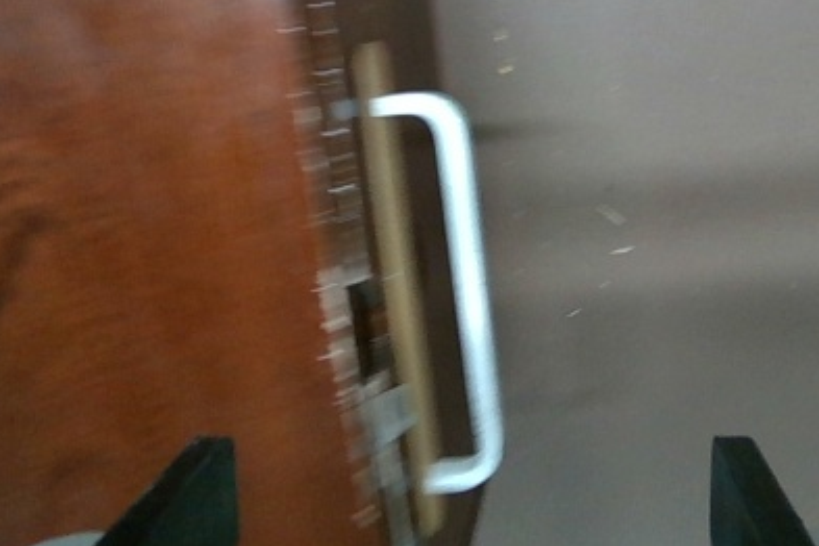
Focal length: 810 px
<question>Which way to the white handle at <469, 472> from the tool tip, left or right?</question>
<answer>left</answer>
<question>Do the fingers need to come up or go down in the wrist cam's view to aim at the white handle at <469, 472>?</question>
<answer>down</answer>
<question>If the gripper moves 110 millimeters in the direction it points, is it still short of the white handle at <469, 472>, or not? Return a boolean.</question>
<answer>true</answer>
